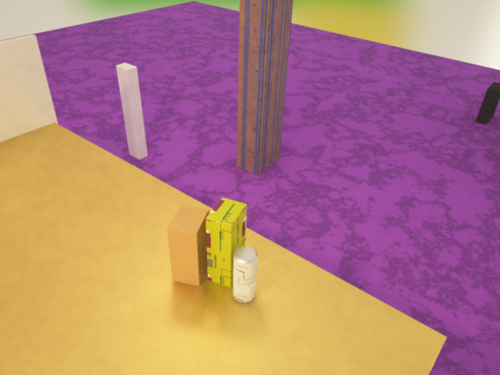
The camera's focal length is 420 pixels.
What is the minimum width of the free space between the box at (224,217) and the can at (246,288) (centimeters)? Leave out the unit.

1.1

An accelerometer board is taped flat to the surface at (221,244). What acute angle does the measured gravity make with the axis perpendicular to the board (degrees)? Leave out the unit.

90

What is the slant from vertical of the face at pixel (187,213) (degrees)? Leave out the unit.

90

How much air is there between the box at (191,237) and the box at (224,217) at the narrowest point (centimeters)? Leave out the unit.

1.4

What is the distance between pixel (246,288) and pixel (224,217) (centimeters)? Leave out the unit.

17.2

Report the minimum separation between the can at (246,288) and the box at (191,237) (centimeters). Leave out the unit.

8.5

